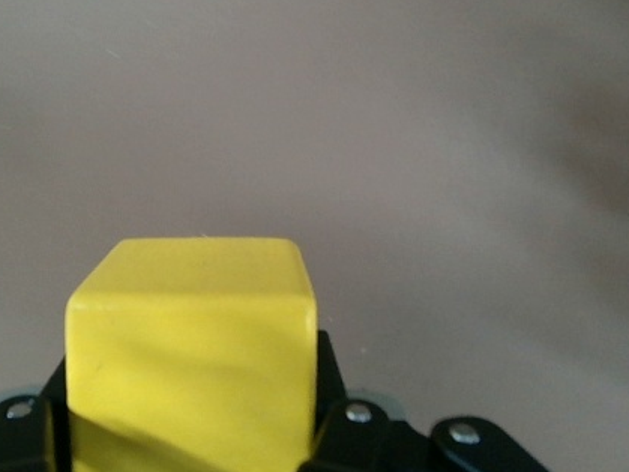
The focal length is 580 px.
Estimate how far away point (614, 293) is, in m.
0.450
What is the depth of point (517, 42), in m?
0.420
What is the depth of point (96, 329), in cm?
11.3
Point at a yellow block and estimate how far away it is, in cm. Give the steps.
Pixel: (191, 334)
Endpoints: (66, 372), (314, 372)
Apparent size = 314 - 66 = 248 px
True size ≈ 4.9 cm
Distance from the camera = focal length * true size / apparent size = 580 * 4.9 / 248 = 11.5 cm
